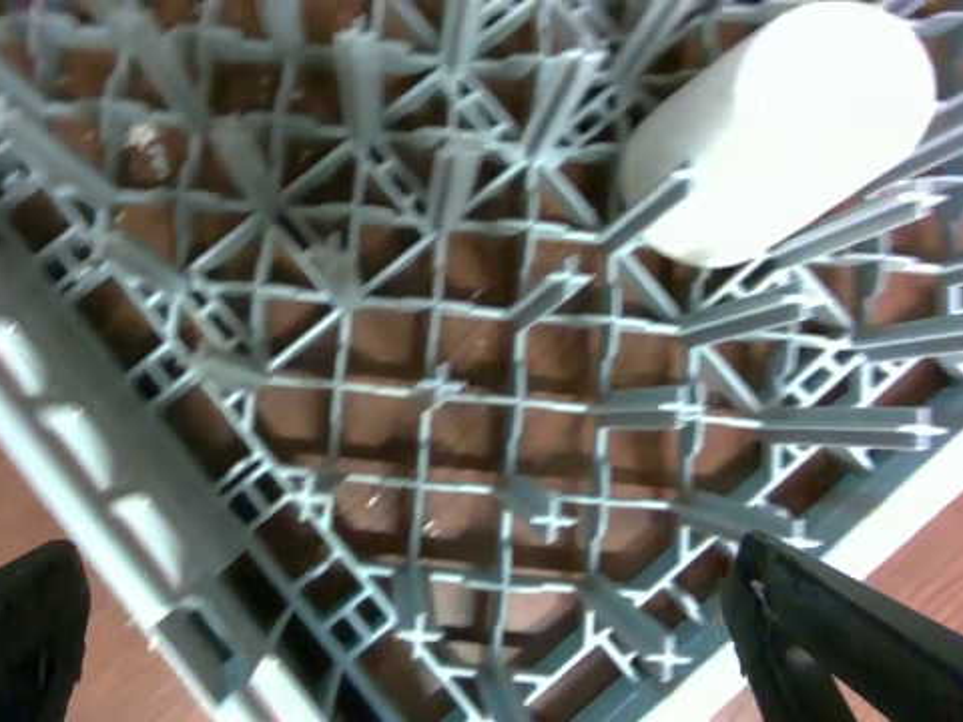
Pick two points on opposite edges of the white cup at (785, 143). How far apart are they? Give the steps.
Real span ≈ 6.2 cm
Edges: (724, 54), (830, 210)
Apparent span = √((830 - 724)² + (210 - 54)²) = 189 px
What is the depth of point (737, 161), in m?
0.205
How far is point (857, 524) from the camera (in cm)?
26.0
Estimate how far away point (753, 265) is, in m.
0.279
